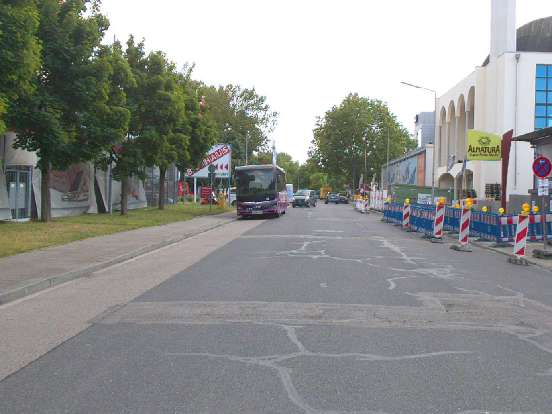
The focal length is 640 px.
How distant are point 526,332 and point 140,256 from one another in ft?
37.2

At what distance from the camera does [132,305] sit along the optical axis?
29.9ft

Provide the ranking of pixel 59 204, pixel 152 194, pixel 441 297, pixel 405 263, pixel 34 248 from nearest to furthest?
1. pixel 441 297
2. pixel 405 263
3. pixel 34 248
4. pixel 59 204
5. pixel 152 194

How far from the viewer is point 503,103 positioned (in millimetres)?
46837

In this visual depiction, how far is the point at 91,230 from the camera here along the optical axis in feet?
71.9

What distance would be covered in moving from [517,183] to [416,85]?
36.6 feet

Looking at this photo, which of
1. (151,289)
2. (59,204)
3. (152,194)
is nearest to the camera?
(151,289)

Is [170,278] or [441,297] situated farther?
[170,278]

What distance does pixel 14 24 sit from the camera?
46.5ft

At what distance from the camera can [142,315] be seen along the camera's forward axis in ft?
26.9

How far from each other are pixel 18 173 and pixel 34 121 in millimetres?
6025

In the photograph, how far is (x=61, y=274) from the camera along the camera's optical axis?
39.2 ft

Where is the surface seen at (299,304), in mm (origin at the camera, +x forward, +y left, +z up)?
(9049, -337, -1297)

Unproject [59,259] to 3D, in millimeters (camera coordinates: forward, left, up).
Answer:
(14275, 4677, -1078)

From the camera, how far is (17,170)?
26610 mm

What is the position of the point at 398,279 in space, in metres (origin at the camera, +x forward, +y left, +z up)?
(11.95, -2.29, -1.28)

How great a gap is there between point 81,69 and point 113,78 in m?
1.23

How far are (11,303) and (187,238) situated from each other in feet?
42.6

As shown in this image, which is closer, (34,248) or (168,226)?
(34,248)

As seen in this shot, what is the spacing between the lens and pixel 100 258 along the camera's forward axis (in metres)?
14.9

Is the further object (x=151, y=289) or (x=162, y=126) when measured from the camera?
(x=162, y=126)

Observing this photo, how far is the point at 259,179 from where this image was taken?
40.7 meters

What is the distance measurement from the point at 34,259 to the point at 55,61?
9.79m
